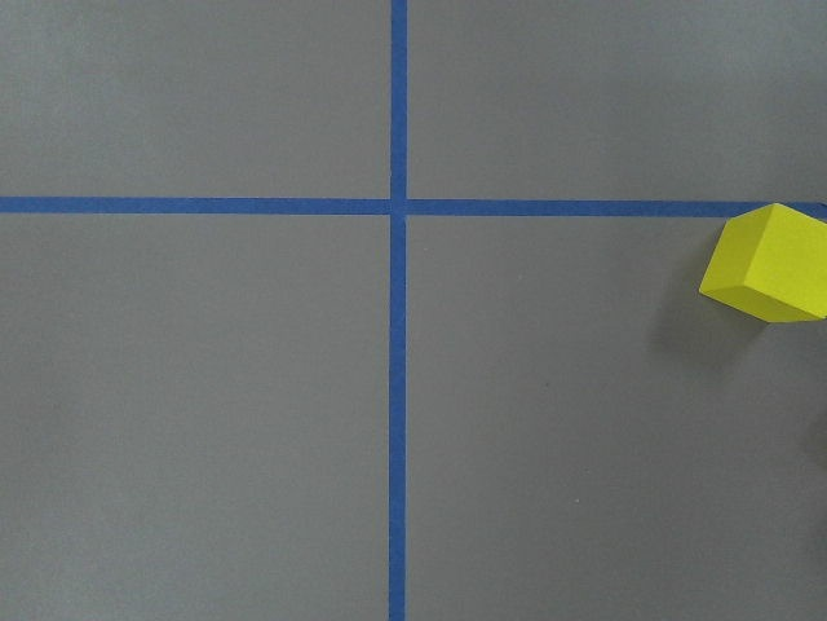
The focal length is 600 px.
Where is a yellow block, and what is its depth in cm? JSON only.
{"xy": [768, 264], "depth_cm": 32.2}
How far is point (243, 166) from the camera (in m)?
0.37
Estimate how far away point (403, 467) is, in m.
0.36
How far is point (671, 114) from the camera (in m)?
0.37
